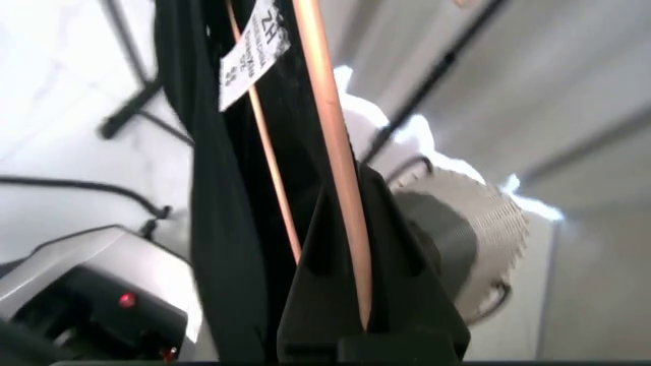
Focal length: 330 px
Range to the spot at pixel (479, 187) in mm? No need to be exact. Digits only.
775
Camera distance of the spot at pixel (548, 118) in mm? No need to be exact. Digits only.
904
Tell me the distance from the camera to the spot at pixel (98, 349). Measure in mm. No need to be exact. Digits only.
667
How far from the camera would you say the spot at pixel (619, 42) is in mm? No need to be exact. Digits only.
692
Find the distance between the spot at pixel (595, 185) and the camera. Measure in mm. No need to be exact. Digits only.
1076
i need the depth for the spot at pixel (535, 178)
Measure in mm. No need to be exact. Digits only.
1121
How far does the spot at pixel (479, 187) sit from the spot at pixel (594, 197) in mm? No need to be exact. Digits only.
684
